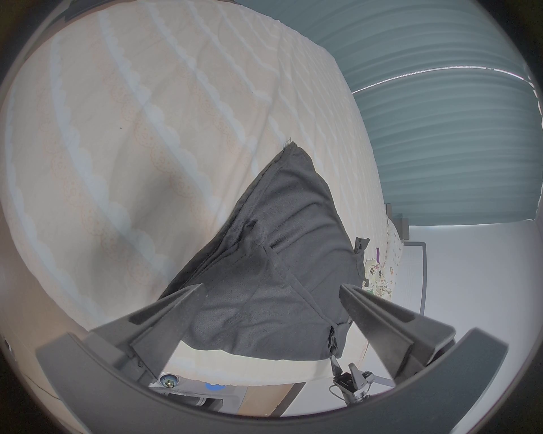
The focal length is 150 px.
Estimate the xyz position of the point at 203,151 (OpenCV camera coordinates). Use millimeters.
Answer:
(-69, -66, 133)

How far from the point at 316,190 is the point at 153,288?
0.857 ft

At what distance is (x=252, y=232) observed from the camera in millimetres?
154

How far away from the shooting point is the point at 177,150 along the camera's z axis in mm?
116

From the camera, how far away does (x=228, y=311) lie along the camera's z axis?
13.0 centimetres

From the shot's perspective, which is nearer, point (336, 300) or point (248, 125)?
point (248, 125)

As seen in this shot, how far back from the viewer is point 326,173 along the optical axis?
0.315 meters

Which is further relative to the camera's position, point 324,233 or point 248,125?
point 324,233

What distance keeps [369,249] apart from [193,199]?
0.782m

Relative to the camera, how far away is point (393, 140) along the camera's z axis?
1048mm

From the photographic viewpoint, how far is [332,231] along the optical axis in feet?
1.031

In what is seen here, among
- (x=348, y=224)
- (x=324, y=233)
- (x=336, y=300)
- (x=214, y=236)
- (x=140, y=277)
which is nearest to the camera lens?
(x=140, y=277)

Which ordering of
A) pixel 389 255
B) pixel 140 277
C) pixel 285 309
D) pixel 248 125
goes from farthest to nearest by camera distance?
pixel 389 255, pixel 285 309, pixel 248 125, pixel 140 277

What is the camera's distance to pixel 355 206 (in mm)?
467

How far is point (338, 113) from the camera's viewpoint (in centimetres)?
43.9

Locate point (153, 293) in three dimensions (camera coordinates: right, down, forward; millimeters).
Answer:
(-99, 65, 94)

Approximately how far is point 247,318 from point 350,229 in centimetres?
39.3

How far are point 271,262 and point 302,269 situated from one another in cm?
8.1

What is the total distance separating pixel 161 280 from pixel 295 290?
0.179m

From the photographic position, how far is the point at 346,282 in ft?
1.278

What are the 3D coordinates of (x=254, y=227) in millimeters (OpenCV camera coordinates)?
(-18, 11, 159)

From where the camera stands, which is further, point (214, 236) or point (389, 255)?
point (389, 255)

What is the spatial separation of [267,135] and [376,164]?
1662mm
